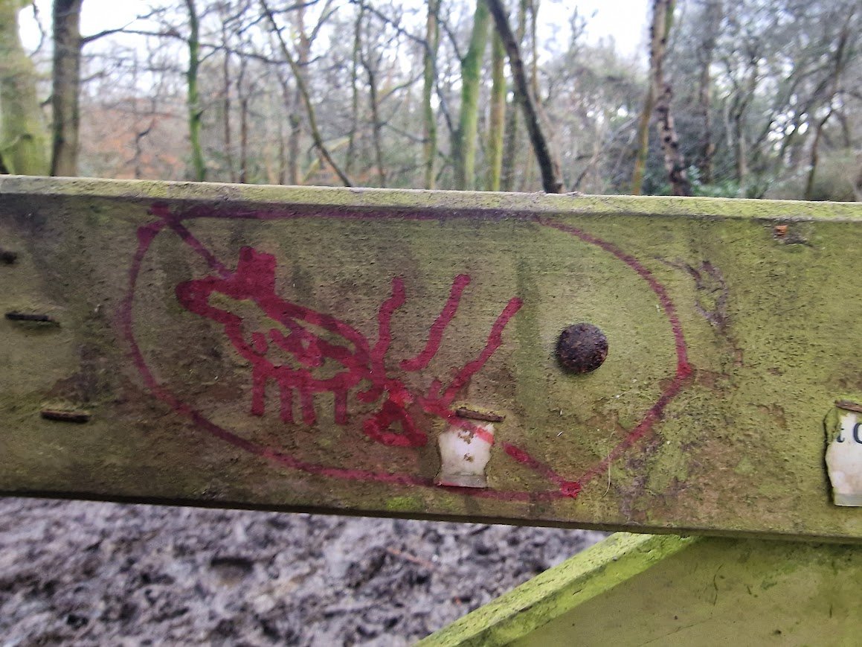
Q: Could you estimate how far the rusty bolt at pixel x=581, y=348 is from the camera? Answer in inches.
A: Around 9.2 in
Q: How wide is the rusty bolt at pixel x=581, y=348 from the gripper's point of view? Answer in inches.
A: Around 0.6 in
